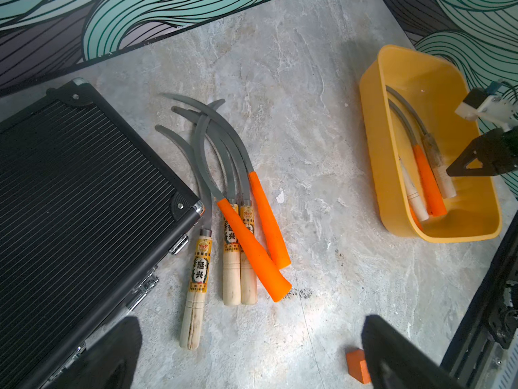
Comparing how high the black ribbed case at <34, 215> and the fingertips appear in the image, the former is higher.
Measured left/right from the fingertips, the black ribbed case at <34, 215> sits 0.211 metres to the left.
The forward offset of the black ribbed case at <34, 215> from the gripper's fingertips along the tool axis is 0.128 metres.
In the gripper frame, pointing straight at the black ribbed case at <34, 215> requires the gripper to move down.
